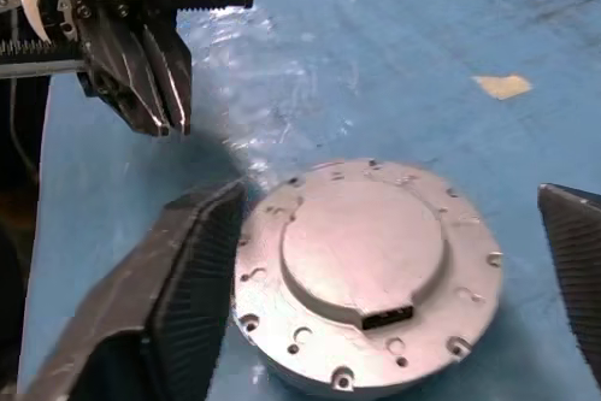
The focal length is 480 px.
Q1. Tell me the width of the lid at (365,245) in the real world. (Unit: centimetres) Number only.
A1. 9.1

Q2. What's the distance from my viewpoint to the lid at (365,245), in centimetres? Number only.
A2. 16.0

